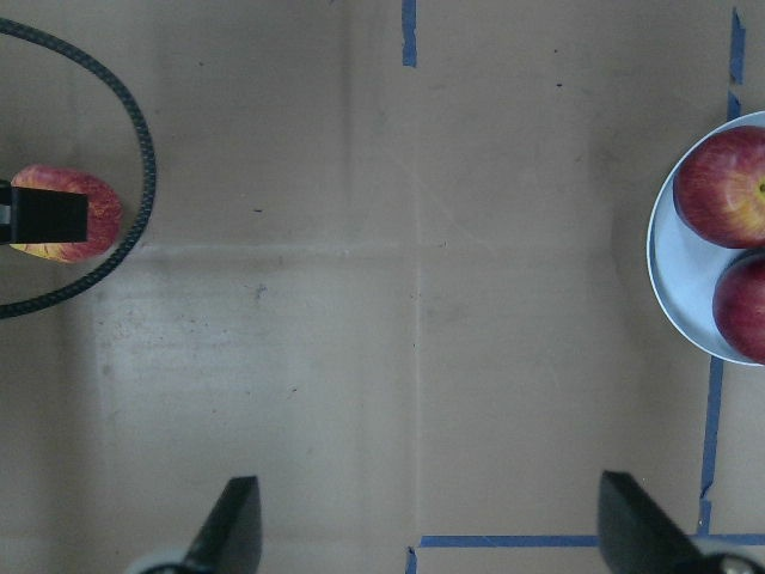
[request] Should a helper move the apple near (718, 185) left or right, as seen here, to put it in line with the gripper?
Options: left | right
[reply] left
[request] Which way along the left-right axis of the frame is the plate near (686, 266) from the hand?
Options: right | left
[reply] right
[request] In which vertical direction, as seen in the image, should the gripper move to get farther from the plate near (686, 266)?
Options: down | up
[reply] down
